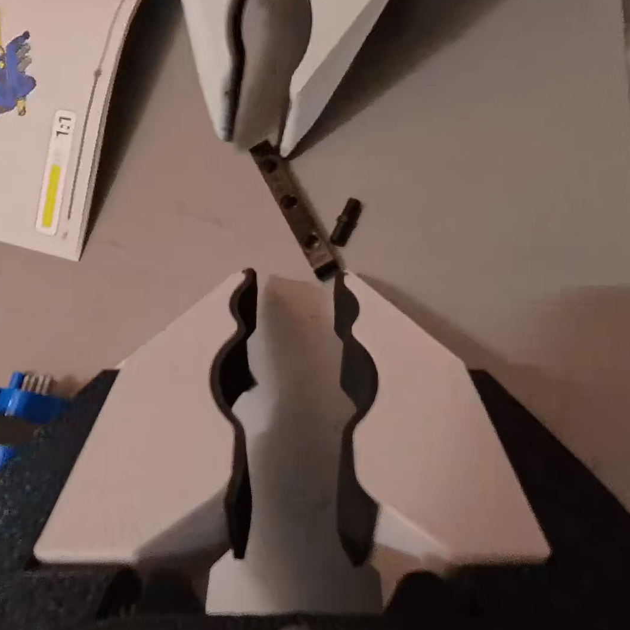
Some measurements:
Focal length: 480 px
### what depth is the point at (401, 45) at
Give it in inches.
7.0 in.

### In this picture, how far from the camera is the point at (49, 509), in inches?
2.6 in.

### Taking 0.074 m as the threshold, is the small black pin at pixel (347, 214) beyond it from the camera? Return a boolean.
True

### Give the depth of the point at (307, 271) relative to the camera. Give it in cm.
16.2 cm.

